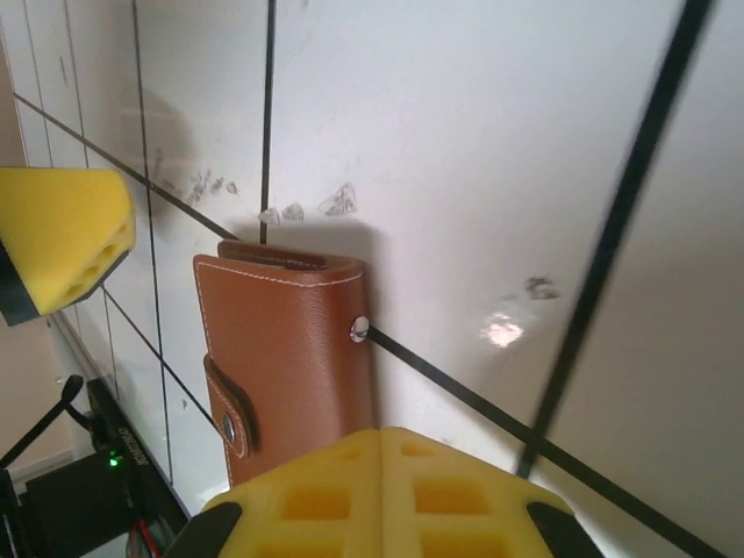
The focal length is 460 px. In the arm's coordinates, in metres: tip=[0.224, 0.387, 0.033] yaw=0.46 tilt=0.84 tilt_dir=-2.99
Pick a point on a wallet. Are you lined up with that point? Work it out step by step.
Wallet: pixel (283, 310)
Going straight down, the gripper lands at: (445, 416)
Gap right in the picture ≈ -0.038 m
Gap up in the picture ≈ 0.022 m
Picture right, in the arm's axes = (cos(yaw), sin(yaw)) = (cos(0.46), sin(0.46)) = (0.896, 0.444)
Picture up, in the arm's axes = (-sin(yaw), cos(yaw)) = (-0.444, 0.896)
Move = gap right × picture right + gap up × picture up = -0.038 × (0.896, 0.444) + 0.022 × (-0.444, 0.896) = (-0.044, 0.003) m
Target = tip + move = (0.224, 0.387) + (-0.044, 0.003) = (0.180, 0.390) m
Distance to move = √((-0.044)² + 0.003²) = 0.044 m
Lined up (within 0.02 m)? 0.044 ≥ 0.02, so no
